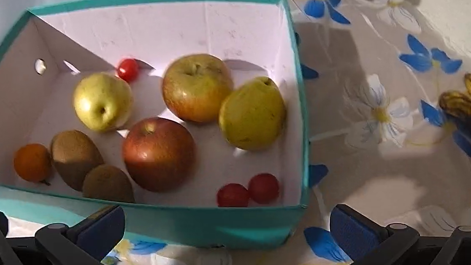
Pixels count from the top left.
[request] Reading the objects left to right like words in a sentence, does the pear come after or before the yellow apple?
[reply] After
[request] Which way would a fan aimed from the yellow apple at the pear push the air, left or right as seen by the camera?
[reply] Right
